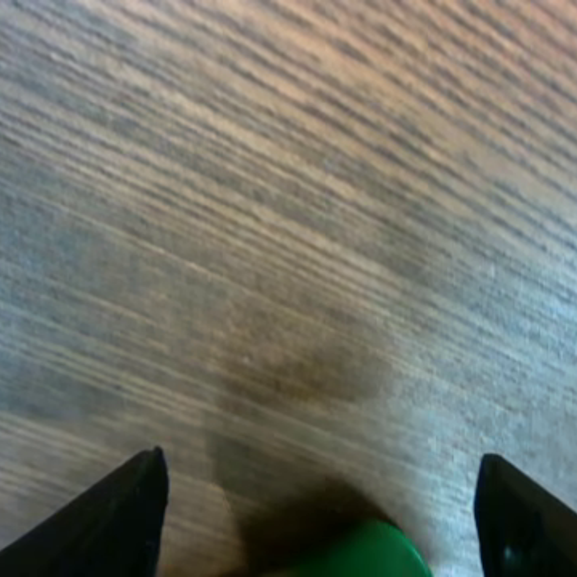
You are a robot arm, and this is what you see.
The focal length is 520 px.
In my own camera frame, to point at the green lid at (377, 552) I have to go down.
